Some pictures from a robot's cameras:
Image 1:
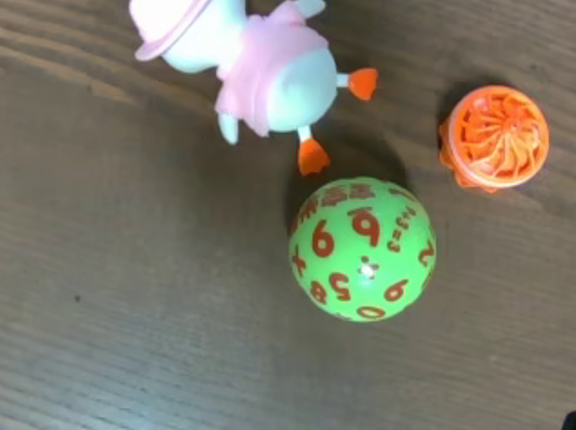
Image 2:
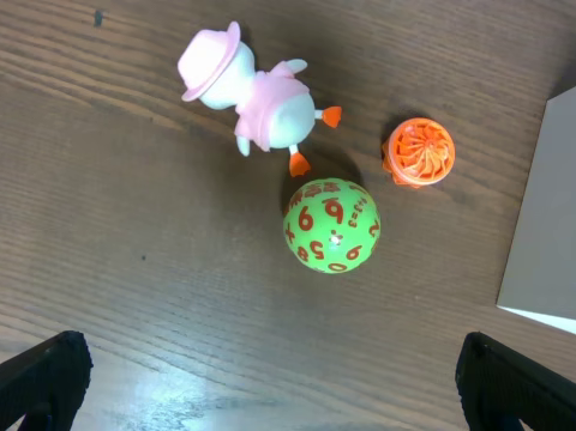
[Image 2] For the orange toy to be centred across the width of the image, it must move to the left.
